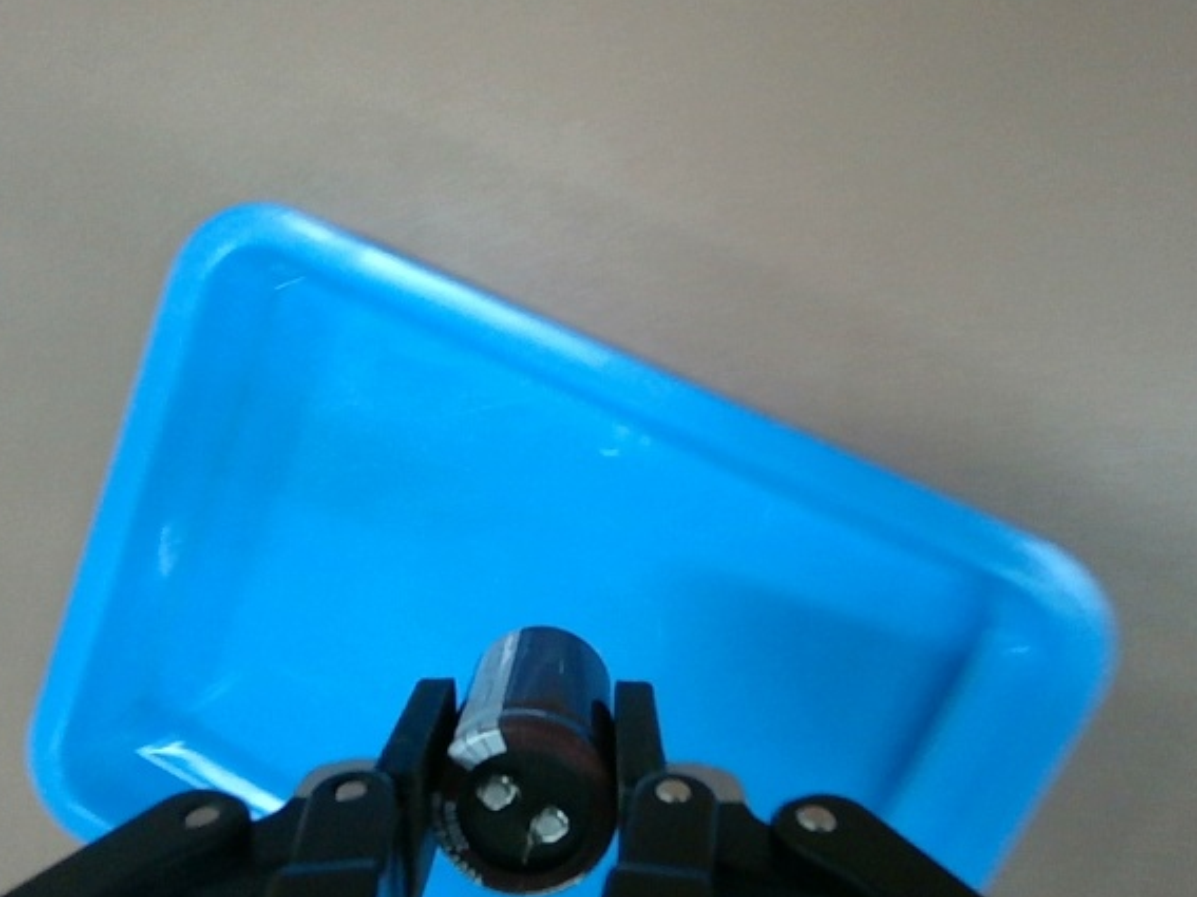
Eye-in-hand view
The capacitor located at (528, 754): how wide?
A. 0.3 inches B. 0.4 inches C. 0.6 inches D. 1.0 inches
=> D
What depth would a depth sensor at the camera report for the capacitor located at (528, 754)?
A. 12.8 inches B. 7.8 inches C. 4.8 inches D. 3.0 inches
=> C
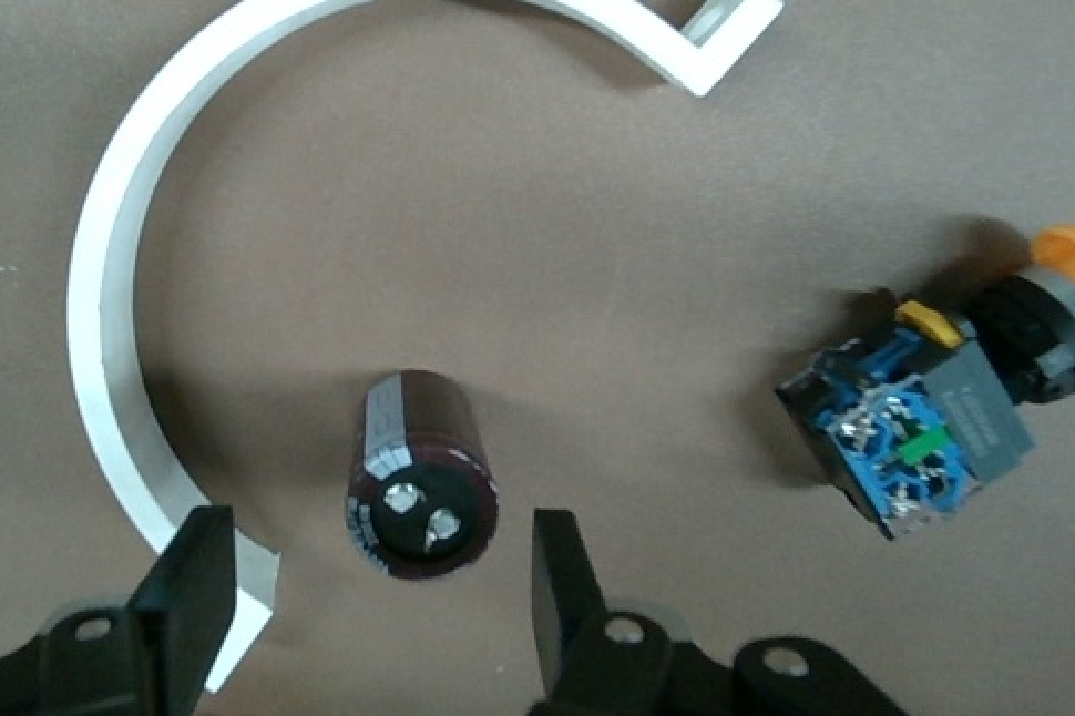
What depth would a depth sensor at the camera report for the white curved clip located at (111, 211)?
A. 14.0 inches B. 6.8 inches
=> B
